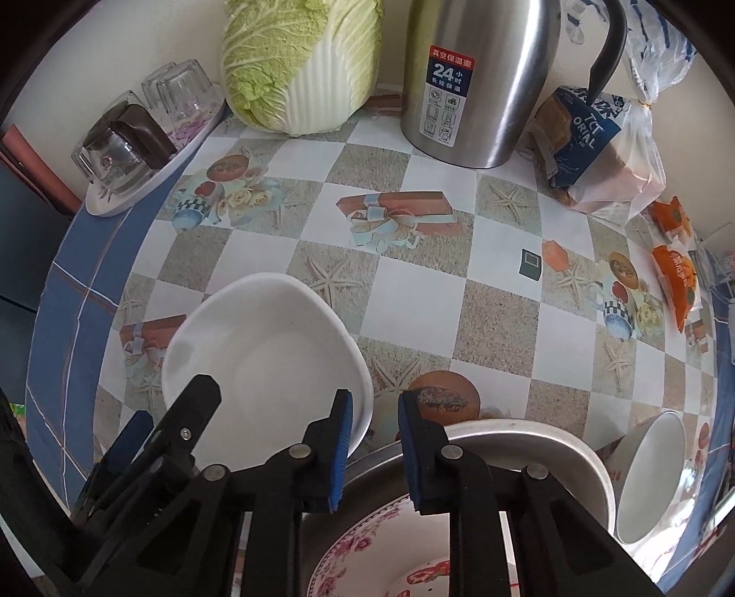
The steel basin located at (528, 441) has a depth from the camera of 0.124 meters.
Seen from the camera, the floral plate located at (367, 551) lies at a depth of 0.126 meters.
The estimated depth of the point at (451, 419) from the camera is 0.181 meters.
Measured from the camera, the farther of the point at (410, 533) and the small dark square located at (530, 264) is the small dark square located at (530, 264).
The estimated depth of the point at (482, 427) from the camera is 0.125 meters.
